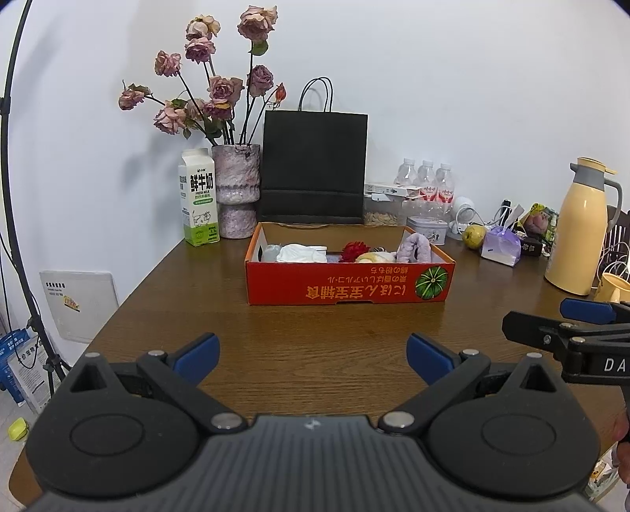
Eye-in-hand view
Which is the far one, the spot at <368, 220> or the spot at <471, 304>? Answer: The spot at <368, 220>
Which is the far one, the spot at <143, 217> or the spot at <227, 353>? Answer: The spot at <143, 217>
Which is the far one, the spot at <73, 300> or the spot at <464, 383>? Answer: The spot at <73, 300>
What's the depth to the spot at <116, 205> in inches? A rough figure will do. Don't use digits. Answer: Thirty-one inches
how far is it the spot at <464, 383> to the spot at <73, 300>
Measure in inches. A rough figure will do. Don't use digits. Answer: Fifty-one inches
